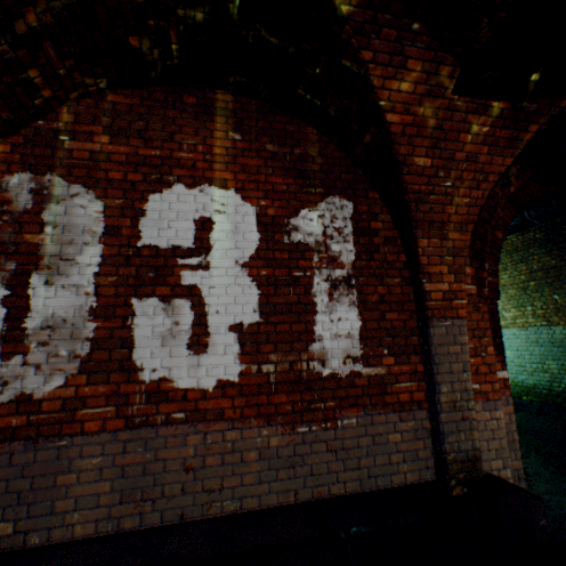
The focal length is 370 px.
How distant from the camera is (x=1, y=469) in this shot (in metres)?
3.10

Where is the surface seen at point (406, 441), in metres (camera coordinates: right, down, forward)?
(1.25, 1.56, 3.69)

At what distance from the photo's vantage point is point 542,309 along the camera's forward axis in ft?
25.4

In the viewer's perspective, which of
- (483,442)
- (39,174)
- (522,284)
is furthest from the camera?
(522,284)

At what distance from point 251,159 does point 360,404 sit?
275cm

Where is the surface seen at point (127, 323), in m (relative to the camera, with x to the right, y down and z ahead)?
(-1.35, 0.33, 3.39)

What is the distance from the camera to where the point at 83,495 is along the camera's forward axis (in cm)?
316

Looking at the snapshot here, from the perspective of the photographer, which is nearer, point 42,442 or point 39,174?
point 42,442

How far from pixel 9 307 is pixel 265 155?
8.69ft

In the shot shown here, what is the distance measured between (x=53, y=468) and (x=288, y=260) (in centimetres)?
254

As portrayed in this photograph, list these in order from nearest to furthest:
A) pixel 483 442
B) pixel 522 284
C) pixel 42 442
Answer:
pixel 42 442, pixel 483 442, pixel 522 284

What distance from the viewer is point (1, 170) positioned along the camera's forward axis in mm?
3390

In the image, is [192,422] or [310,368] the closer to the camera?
[192,422]

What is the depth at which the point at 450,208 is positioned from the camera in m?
3.74

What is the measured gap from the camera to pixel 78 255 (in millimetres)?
3402

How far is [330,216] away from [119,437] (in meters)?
2.79

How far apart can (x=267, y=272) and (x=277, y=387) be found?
3.61ft

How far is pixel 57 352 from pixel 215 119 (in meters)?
2.63

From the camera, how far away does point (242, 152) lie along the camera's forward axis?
3.83 m

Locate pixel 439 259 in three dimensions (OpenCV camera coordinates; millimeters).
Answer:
(1698, -262, 3778)

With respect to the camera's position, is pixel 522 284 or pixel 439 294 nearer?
pixel 439 294

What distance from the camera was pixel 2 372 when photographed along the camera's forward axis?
318cm

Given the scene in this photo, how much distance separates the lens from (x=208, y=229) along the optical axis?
3.64 m
